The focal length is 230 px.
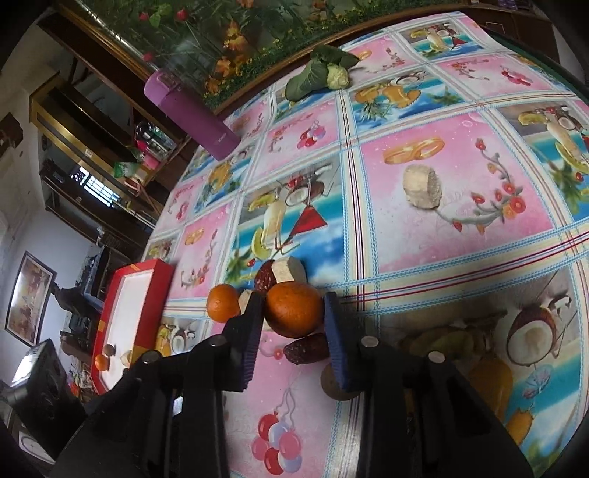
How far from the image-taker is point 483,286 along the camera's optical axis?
8.0 cm

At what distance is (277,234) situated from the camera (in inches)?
7.45

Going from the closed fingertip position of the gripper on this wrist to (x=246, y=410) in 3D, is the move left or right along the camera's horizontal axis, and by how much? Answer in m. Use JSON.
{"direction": "left", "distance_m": 0.031}

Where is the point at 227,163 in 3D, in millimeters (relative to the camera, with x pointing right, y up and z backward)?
(-113, 139, -370)

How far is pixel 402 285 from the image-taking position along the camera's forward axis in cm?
10.9

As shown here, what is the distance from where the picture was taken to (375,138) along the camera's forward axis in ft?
0.581

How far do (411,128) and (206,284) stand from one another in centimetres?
24.5

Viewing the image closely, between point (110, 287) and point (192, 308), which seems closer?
point (192, 308)

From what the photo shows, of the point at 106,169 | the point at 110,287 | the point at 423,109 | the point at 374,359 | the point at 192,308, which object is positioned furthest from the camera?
the point at 106,169

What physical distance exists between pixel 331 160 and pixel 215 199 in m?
0.185

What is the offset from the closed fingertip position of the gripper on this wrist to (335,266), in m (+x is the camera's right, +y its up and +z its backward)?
(0.027, 0.022, -0.011)

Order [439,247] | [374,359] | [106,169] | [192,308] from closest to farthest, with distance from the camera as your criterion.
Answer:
[374,359]
[439,247]
[192,308]
[106,169]

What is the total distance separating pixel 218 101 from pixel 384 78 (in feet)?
3.996

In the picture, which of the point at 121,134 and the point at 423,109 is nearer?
the point at 423,109

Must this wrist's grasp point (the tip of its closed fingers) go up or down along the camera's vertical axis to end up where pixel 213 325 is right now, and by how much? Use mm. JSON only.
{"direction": "down", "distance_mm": 36}

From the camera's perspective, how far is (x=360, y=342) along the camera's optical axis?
0.076m

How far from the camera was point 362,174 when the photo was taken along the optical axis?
0.165 m

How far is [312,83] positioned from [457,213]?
300 millimetres

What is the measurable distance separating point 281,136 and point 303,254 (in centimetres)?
20.4

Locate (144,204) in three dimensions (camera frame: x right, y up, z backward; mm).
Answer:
(-1436, 367, -1853)

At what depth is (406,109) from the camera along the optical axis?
17.3cm

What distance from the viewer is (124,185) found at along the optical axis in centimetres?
166.6

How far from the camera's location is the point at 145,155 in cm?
142.0

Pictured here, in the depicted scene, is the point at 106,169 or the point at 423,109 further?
the point at 106,169

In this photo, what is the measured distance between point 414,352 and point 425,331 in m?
0.011

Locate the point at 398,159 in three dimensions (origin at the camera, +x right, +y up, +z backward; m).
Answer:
(0.081, 0.063, -0.151)

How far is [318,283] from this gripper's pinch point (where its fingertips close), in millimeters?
23
